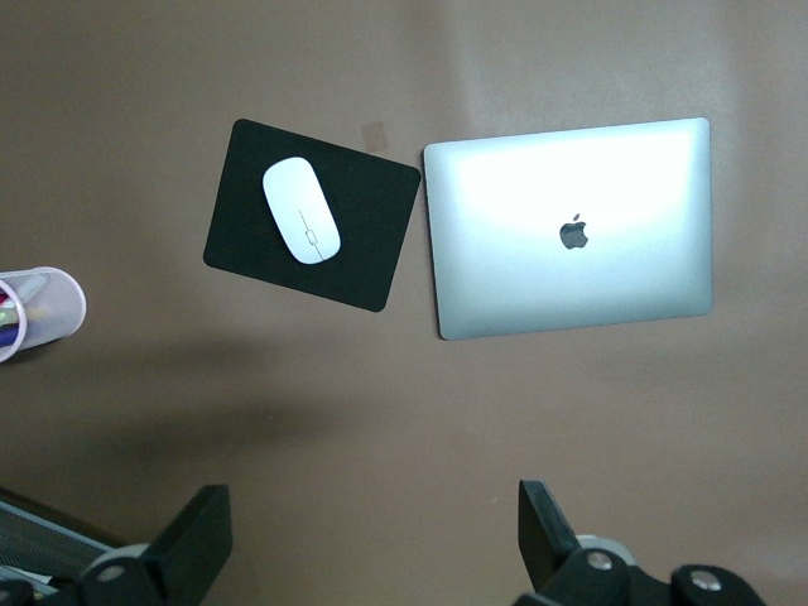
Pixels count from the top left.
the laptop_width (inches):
8.3
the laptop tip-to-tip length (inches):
11.9
